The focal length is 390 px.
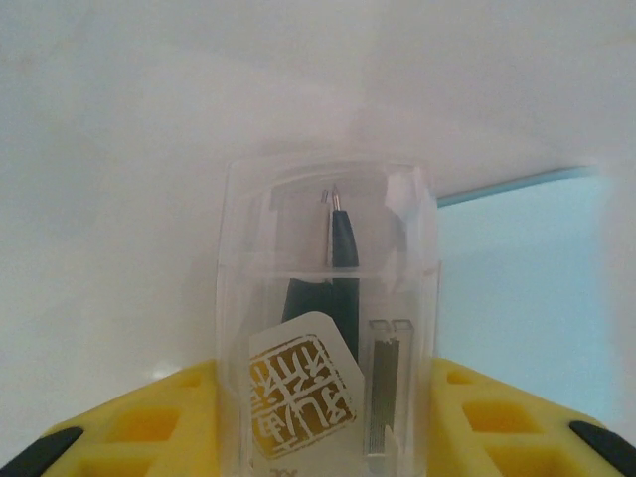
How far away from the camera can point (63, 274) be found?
0.331 ft

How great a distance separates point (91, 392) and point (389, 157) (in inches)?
4.03

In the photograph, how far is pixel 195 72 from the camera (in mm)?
97

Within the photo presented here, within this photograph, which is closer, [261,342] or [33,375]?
[261,342]

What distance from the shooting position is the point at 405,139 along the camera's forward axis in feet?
0.34

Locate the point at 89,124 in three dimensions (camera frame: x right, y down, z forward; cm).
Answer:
(-5.7, -2.8, 9.7)

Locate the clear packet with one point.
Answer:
(328,298)

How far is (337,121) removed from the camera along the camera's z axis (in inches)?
3.99

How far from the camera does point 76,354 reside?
104 mm

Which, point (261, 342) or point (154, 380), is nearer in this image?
point (261, 342)

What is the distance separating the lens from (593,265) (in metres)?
0.11

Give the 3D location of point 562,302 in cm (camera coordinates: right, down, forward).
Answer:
(7.0, 1.9, 11.0)

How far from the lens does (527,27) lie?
10.2 cm

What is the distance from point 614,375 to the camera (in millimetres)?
117

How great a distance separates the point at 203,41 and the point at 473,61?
7.0 cm

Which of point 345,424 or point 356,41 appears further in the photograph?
point 356,41

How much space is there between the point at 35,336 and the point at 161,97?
7.1 cm

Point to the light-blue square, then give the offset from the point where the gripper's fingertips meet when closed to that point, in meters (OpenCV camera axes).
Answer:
(527,287), offset (0.057, -0.020, 0.015)

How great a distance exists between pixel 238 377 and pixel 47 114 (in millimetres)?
79
